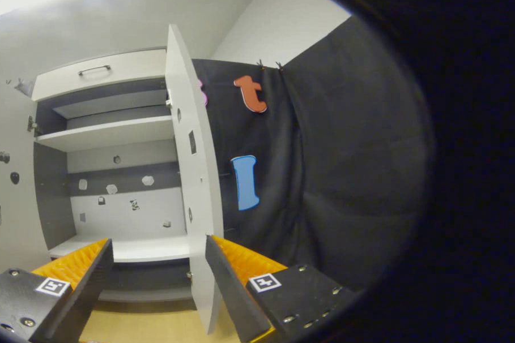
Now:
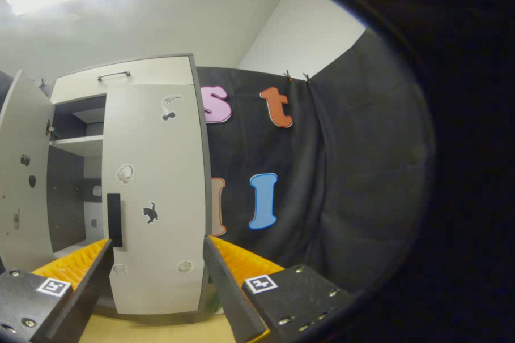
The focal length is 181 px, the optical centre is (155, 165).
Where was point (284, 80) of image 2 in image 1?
[257, 68]
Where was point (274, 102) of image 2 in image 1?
[248, 89]
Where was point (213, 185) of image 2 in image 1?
hidden
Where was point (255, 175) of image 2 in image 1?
[234, 158]
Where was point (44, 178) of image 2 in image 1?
[31, 174]
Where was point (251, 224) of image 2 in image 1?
[236, 206]
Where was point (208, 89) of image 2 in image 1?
hidden
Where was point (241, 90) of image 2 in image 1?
[215, 80]
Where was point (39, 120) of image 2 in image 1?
[19, 117]
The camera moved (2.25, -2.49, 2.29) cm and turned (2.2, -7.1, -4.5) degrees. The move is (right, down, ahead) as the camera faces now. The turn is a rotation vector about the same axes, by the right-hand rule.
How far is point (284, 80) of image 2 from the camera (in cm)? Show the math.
Match in image 1: (257, 68)
Lens distortion: too large to triangulate
Estimated depth ≈ 83.6 cm
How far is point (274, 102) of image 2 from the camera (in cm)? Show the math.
Match in image 1: (248, 89)
Lens distortion: too large to triangulate
Estimated depth ≈ 81.3 cm
